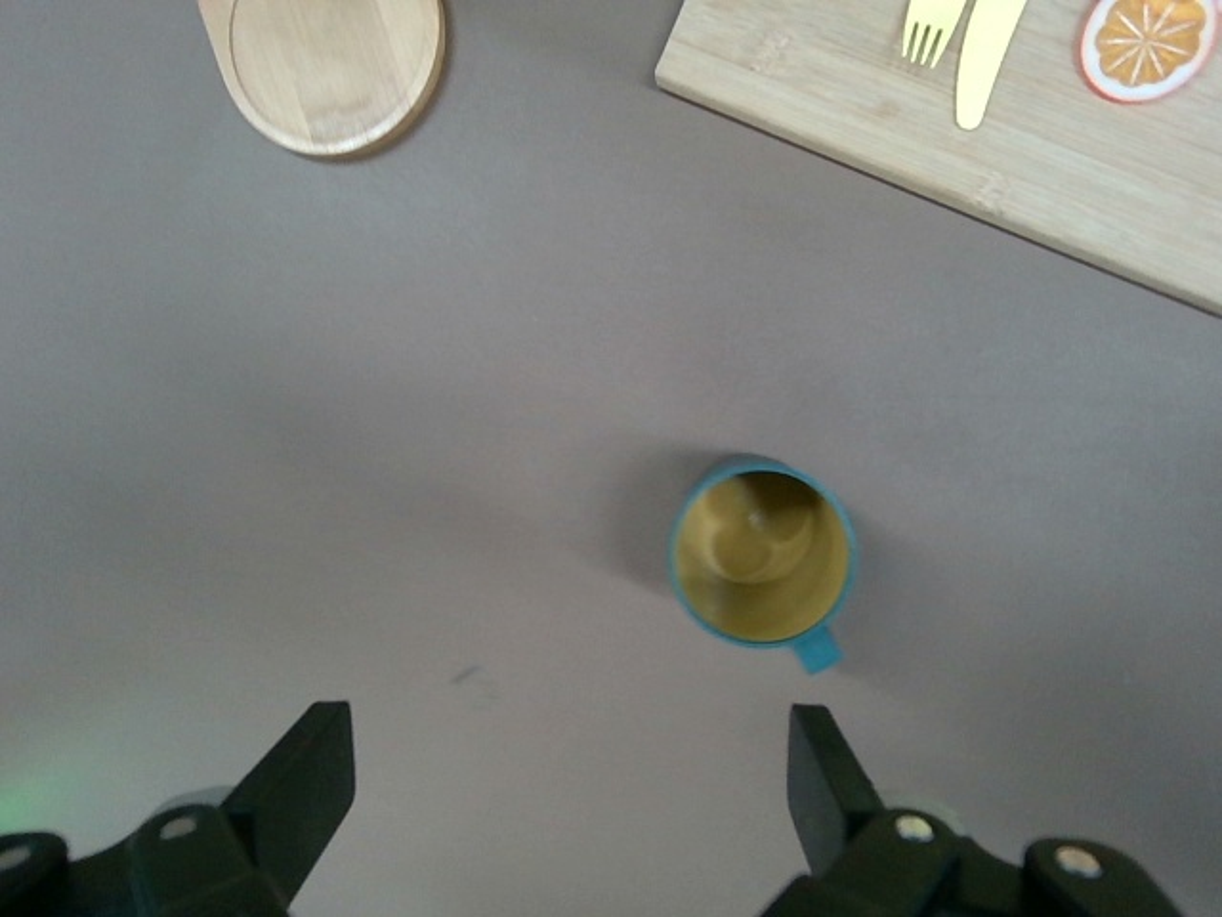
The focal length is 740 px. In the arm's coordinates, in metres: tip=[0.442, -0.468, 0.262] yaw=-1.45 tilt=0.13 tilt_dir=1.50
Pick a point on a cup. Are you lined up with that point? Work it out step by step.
Cup: pixel (760, 562)
Where the gripper would land: (658, 543)
Offset right in the picture: about 0.058 m
Offset up in the picture: about -0.011 m
Picture right, in the arm's axes = (cos(yaw), sin(yaw)) = (cos(-1.45), sin(-1.45)) = (0.121, -0.993)
Picture up, in the arm's axes = (-sin(yaw), cos(yaw)) = (0.993, 0.121)
Move = offset right * picture right + offset up * picture up = 0.058 * (0.121, -0.993) + (-0.011) * (0.993, 0.121) = (-0.004, -0.059) m
New position = tip + move = (0.442, -0.468) + (-0.004, -0.059) = (0.438, -0.527) m
Length of the move = sqrt((-0.004)^2 + (-0.059)^2) = 0.059 m
Lined up (within 0.02 m)? 0.059 >= 0.02, so no
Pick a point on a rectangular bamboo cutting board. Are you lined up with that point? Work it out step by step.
Rectangular bamboo cutting board: pixel (1110, 182)
Where the gripper would land: (658, 543)
Offset right in the picture: about 0.231 m
Offset up in the picture: about 0.187 m
Picture right, in the arm's axes = (cos(yaw), sin(yaw)) = (cos(-1.45), sin(-1.45)) = (0.121, -0.993)
Picture up, in the arm's axes = (-sin(yaw), cos(yaw)) = (0.993, 0.121)
Move = offset right * picture right + offset up * picture up = 0.231 * (0.121, -0.993) + 0.187 * (0.993, 0.121) = (0.214, -0.207) m
New position = tip + move = (0.442, -0.468) + (0.214, -0.207) = (0.656, -0.675) m
Length of the move = sqrt(0.214^2 + (-0.207)^2) = 0.298 m
Lined up (within 0.02 m)? 0.298 >= 0.02, so no
